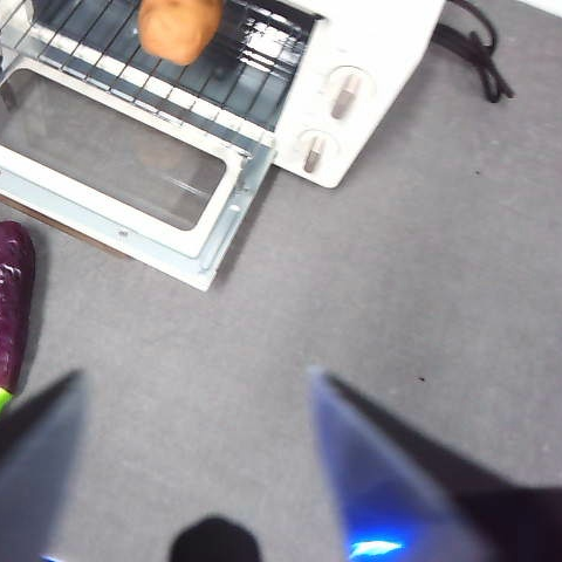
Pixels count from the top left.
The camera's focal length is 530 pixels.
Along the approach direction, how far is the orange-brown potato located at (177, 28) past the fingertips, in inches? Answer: Something like 13.8 in.
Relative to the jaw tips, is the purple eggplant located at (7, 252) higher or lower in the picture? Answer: In the picture, the purple eggplant located at (7, 252) appears higher than the jaw tips.
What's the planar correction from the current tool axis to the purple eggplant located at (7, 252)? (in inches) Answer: It's 6.6 in left and 2.6 in down in the gripper's frame.
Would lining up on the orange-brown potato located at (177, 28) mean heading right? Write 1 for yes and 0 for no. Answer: 0
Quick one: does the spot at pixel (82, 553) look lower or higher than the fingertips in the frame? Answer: The spot at pixel (82, 553) is lower in the frame.
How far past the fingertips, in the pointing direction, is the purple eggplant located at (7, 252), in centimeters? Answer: 30.4 cm along the approach axis.
